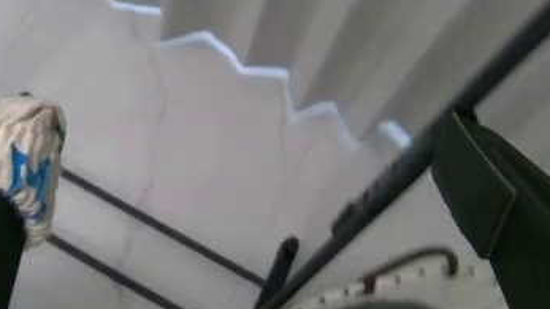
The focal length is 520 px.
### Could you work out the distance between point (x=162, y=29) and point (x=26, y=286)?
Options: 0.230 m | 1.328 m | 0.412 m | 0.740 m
0.740 m

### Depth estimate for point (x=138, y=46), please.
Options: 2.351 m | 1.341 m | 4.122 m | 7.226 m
1.341 m

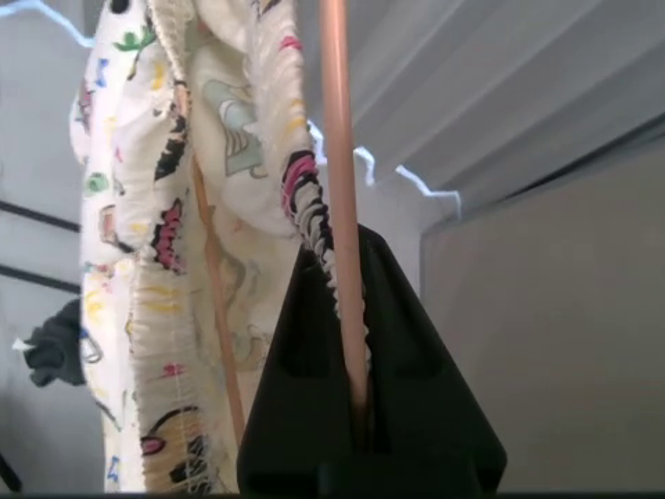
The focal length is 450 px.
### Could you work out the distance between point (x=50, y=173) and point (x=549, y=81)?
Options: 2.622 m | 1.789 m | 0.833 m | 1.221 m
1.221 m

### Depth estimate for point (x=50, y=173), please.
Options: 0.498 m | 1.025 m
1.025 m

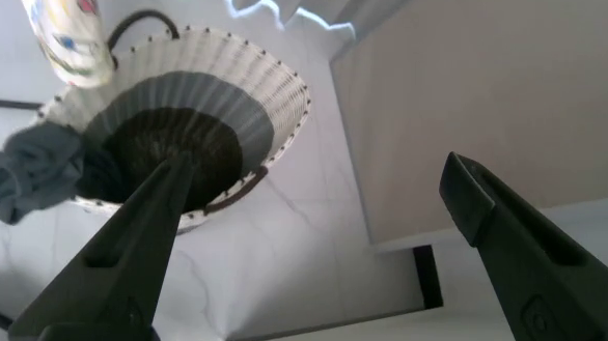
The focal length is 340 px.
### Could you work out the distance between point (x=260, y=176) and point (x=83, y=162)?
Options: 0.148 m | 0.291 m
0.291 m

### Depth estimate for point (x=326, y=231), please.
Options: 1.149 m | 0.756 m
1.149 m

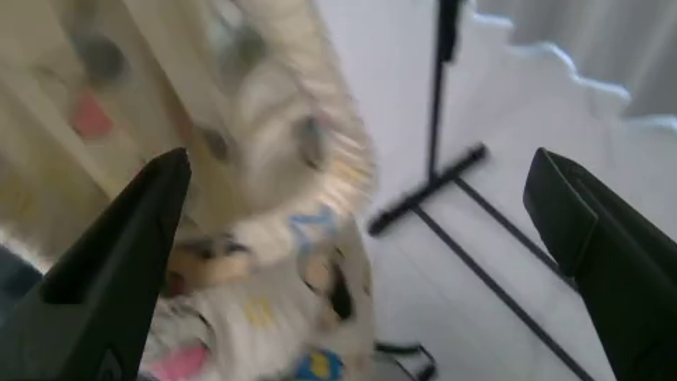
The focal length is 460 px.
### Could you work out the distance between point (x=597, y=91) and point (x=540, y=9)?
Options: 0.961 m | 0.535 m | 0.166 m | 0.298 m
0.298 m

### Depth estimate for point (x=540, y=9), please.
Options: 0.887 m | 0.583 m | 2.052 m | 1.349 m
1.349 m

